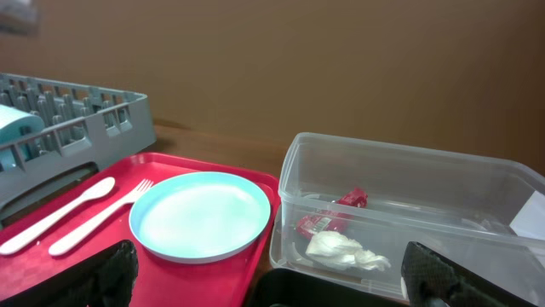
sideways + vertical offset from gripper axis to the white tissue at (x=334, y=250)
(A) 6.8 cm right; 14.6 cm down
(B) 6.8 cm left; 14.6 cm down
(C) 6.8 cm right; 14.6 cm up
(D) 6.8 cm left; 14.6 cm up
(A)
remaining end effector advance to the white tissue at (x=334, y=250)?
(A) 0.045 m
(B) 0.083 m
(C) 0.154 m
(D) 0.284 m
(C)
